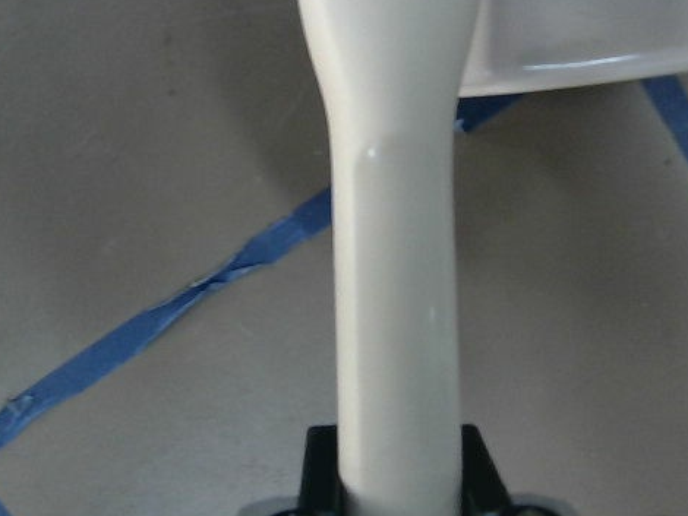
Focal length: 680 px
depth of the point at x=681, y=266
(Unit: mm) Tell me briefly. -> Measured from the camera, the point at x=681, y=266 is 208 mm away.
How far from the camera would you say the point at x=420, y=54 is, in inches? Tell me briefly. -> The point at x=420, y=54 is at a depth of 4.6 in.
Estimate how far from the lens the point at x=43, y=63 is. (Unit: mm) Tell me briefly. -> The z-distance from the camera to the point at x=43, y=63 is 192 mm.
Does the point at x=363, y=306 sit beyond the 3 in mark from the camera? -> yes
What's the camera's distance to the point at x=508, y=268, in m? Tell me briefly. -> The point at x=508, y=268 has a depth from the camera of 0.205 m.
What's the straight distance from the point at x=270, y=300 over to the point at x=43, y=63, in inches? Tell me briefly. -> Between the point at x=270, y=300 and the point at x=43, y=63, the distance is 3.7 in.
